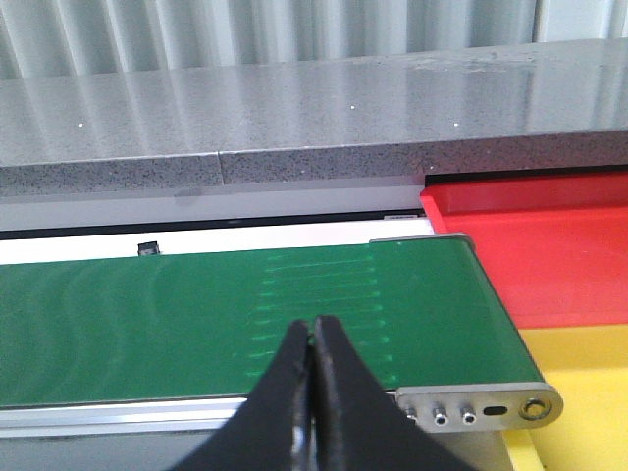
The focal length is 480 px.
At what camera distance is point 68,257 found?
1.761 ft

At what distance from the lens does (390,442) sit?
66mm

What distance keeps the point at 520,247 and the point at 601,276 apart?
0.243 feet

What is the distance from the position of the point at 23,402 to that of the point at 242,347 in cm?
11.7

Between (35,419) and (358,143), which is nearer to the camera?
(35,419)

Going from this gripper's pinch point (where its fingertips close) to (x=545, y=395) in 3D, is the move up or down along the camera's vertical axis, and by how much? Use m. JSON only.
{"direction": "down", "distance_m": 0.051}

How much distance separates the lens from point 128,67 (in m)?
0.975

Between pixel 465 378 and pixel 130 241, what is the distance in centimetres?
42.6

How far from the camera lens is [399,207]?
566 millimetres

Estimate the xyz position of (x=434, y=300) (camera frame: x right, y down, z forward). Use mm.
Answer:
(78, 48, 306)

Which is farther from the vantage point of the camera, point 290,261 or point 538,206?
point 538,206

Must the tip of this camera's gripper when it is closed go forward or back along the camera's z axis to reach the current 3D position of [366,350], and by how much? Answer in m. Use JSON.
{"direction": "forward", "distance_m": 0.155}

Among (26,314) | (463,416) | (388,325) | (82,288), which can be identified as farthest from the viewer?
(82,288)

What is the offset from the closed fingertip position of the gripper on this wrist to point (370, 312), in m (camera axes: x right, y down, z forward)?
(0.034, 0.023, 0.185)

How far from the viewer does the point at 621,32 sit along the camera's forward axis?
36.09 inches

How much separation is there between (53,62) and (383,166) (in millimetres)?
807

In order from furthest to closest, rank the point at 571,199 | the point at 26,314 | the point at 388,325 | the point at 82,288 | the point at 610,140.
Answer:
the point at 571,199 > the point at 610,140 > the point at 82,288 > the point at 26,314 > the point at 388,325

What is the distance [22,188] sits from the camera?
550 mm

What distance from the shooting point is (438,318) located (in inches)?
11.47

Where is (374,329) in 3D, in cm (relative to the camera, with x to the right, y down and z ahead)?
(3.8, 6.2, 28.7)

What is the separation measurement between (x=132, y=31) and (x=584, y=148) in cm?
83.4

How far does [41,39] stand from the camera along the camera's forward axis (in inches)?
38.05

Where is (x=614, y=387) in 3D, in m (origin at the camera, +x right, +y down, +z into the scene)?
(0.198, 0.106, 0.316)

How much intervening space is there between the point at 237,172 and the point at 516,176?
0.998 feet

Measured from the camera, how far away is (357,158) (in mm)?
514

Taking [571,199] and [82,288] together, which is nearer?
[82,288]

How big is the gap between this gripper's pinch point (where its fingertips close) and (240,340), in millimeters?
180
